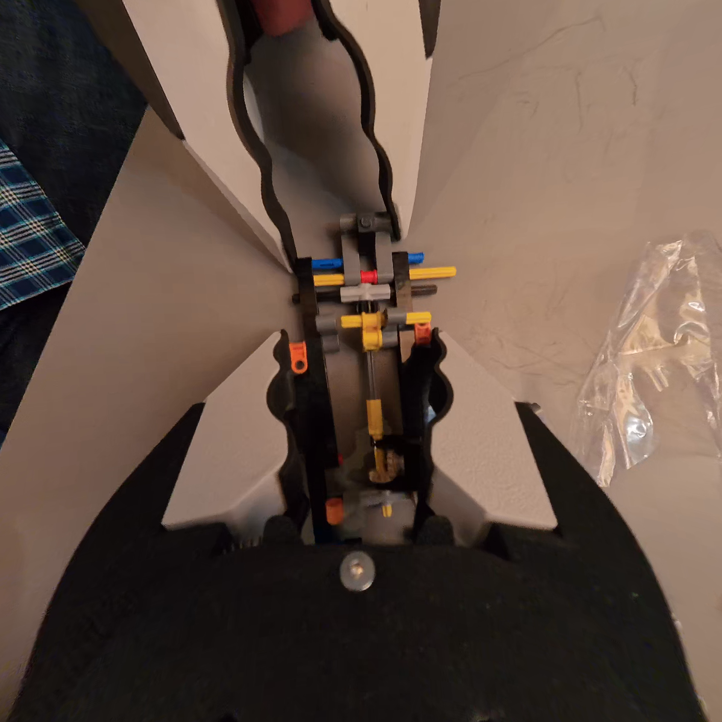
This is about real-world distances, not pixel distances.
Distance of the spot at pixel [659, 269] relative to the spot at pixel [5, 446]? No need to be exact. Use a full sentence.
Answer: Taking depth into account, the spot at pixel [5, 446] and the spot at pixel [659, 269] are 35 cm apart.
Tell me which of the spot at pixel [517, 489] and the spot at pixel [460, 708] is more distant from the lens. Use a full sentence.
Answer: As for the spot at pixel [517, 489] and the spot at pixel [460, 708], the farther away is the spot at pixel [517, 489].
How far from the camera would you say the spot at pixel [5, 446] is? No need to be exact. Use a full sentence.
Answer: The photo places the spot at pixel [5, 446] at a depth of 16 cm.
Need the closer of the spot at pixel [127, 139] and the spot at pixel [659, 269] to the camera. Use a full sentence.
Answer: Of the spot at pixel [659, 269] and the spot at pixel [127, 139], the one nearer the lens is the spot at pixel [659, 269].
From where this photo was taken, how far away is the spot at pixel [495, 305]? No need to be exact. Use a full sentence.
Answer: The spot at pixel [495, 305] sits 15 cm from the camera.
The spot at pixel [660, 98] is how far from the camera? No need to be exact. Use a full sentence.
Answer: The z-distance from the camera to the spot at pixel [660, 98] is 15 cm.
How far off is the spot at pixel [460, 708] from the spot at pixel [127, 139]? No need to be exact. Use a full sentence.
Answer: The spot at pixel [127, 139] and the spot at pixel [460, 708] are 31 cm apart.
